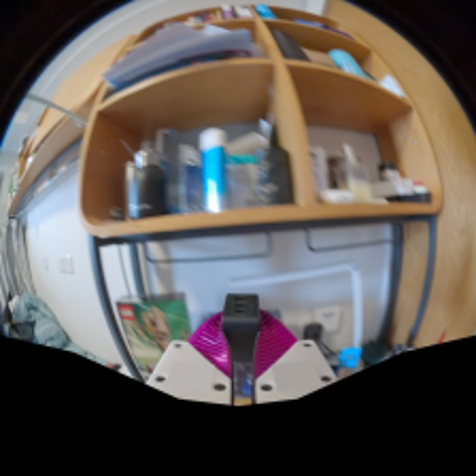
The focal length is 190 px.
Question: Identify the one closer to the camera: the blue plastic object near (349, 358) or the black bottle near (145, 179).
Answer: black bottle

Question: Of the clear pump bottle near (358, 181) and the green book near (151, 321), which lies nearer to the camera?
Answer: clear pump bottle

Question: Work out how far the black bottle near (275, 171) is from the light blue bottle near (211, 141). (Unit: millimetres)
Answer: 112

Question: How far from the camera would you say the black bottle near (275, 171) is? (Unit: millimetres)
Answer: 264

